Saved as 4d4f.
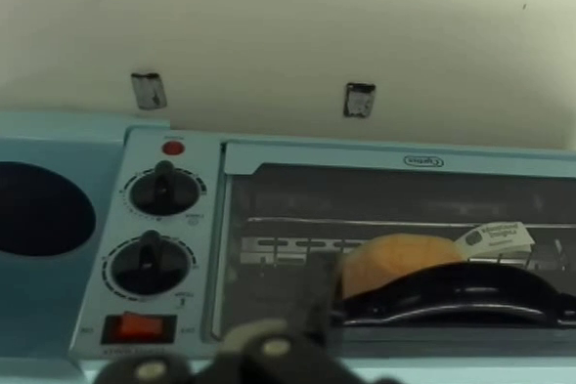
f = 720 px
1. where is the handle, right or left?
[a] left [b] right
[b] right
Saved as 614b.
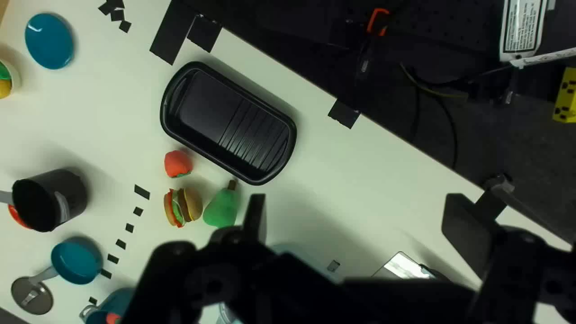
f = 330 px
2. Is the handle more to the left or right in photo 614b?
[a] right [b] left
[b] left
